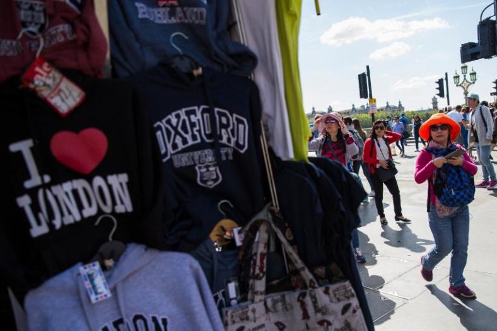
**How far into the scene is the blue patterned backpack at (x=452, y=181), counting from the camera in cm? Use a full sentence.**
The distance between the lens and the blue patterned backpack at (x=452, y=181) is 415cm.

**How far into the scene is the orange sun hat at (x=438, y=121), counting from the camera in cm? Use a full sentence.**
The distance between the lens and the orange sun hat at (x=438, y=121) is 424cm.

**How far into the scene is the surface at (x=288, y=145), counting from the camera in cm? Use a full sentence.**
The distance between the lens and the surface at (x=288, y=145) is 260cm.

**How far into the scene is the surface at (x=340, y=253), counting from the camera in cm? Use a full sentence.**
The distance between the lens and the surface at (x=340, y=253) is 259cm.

